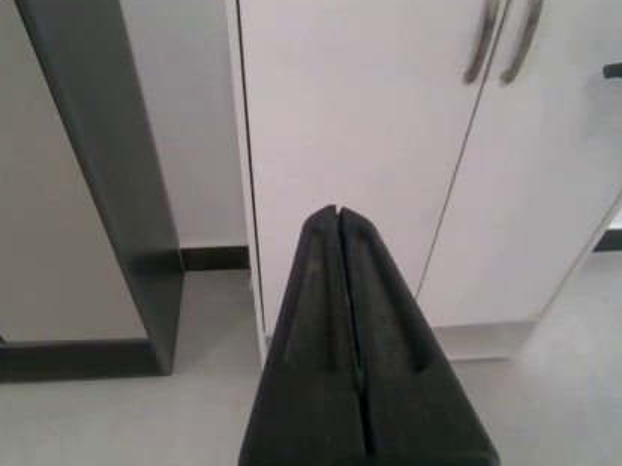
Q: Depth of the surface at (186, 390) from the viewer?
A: Roughly 90 centimeters
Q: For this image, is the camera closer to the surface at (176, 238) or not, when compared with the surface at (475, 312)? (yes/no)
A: No
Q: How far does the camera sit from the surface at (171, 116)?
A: Roughly 82 centimeters
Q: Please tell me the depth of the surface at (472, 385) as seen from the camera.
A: Roughly 92 centimeters
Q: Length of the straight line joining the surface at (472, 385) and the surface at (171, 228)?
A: Roughly 65 centimeters
